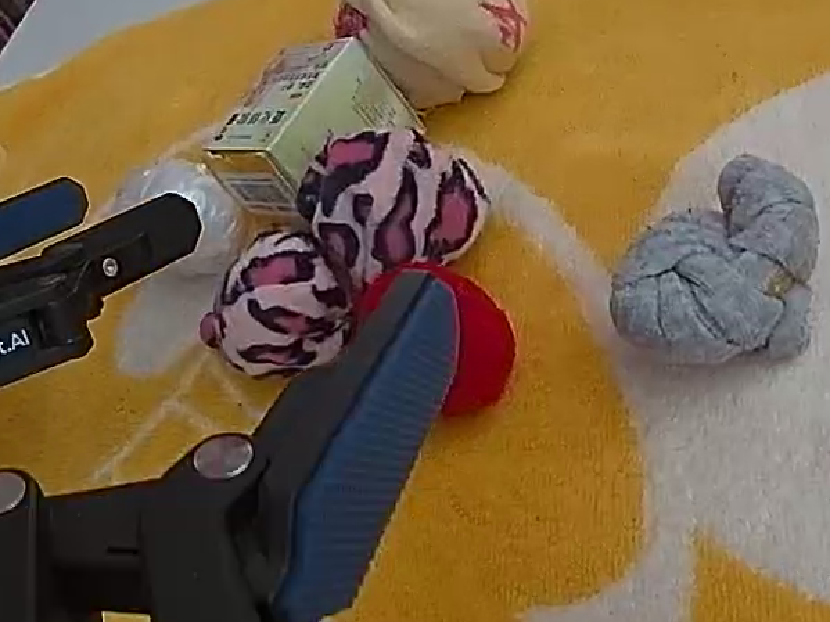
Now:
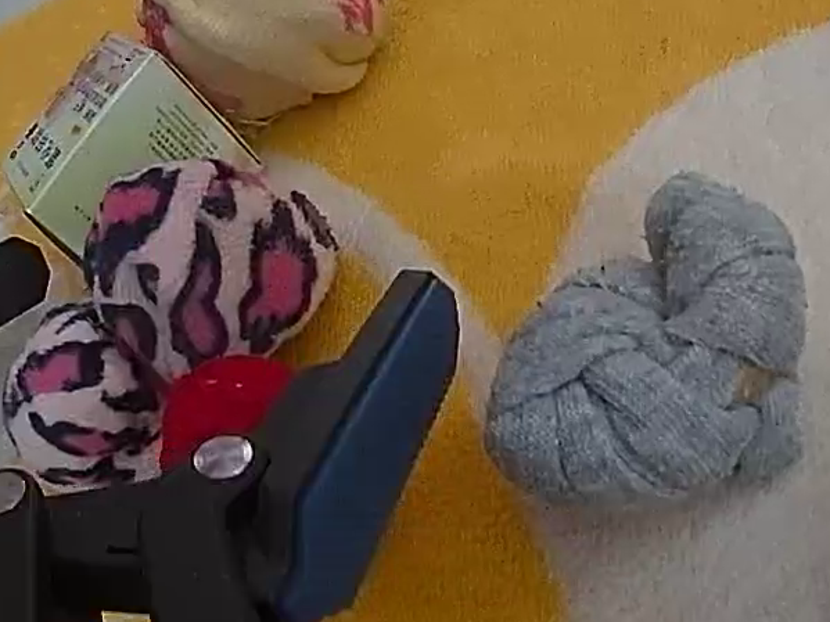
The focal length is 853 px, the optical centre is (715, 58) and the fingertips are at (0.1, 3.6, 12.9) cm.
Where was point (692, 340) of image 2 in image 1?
[745, 248]
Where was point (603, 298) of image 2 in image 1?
[690, 225]
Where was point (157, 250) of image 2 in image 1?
[373, 184]
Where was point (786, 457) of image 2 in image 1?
[798, 342]
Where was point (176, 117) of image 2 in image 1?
[369, 97]
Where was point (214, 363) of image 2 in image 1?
[401, 269]
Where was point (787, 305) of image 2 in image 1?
[806, 234]
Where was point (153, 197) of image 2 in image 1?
[369, 148]
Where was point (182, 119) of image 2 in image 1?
[373, 100]
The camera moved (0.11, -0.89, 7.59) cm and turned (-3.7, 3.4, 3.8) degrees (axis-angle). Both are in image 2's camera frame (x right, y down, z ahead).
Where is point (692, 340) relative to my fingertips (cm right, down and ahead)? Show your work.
Match in image 1: (745, 248)
Lens distortion: small
With the camera's turn undone = (745, 248) rotated by (3.7, -3.4, -3.8) degrees = (705, 190)
Disparity in y = 190 − 340 = -150 px
Pixels from centre = 190 − 58 = 132 px
Depth = (focal length × move down − pixels from centre × move ahead) ÷ disparity = (853 × (-0.89) − 132 × 7.59) ÷ (-150) = (-759.17 − 1001.88) ÷ (-150) = -1761.05 ÷ (-150) = 11.7 cm
Right of the camera = (x − centre x) × depth ÷ focal length = (692 − 715) × 11.7 ÷ 853 = -0.3 cm
Down from the camera = (y − centre y) × depth ÷ focal length = (340 − 58) × 11.7 ÷ 853 = 3.9 cm
From the fingertips = (right, down, depth) − fingertips = (-0.3, 3.9, 11.7) − (0.1, 3.6, 12.9) = (-0.4, 0.3, -1.2) cm
Between the fingers? yes
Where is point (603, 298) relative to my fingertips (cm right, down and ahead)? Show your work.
Match in image 1: (690, 225)
Lens distortion: small
With the camera's turn undone = (690, 225) rotated by (3.7, -3.4, -3.8) degrees = (649, 172)
Disparity in y = 172 − 298 = -126 px
Pixels from centre = 172 − 58 = 114 px
Depth = (focal length × move down − pixels from centre × move ahead) ÷ disparity = (853 × (-0.89) − 114 × 7.59) ÷ (-126) = (-759.17 − 865.26) ÷ (-126) = -1624.43 ÷ (-126) = 12.9 cm
Right of the camera ≈ -1.7 cm
Down from the camera ≈ 3.8 cm
From the fingertips = (right, down, depth) − fingertips = (-1.7, 3.8, 12.9) − (0.1, 3.6, 12.9) = (-1.8, 0.2, 0.0) cm
Between the fingers? yes
